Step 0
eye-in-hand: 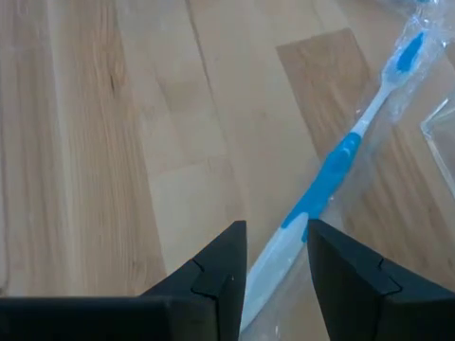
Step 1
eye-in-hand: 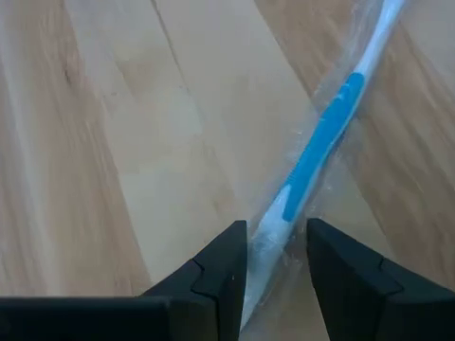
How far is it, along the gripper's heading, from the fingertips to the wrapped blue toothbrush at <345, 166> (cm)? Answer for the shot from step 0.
4.5
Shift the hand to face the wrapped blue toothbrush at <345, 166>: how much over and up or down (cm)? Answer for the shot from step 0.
3.5 to the right; 0.8 up
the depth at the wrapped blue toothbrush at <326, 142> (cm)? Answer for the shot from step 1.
11.2
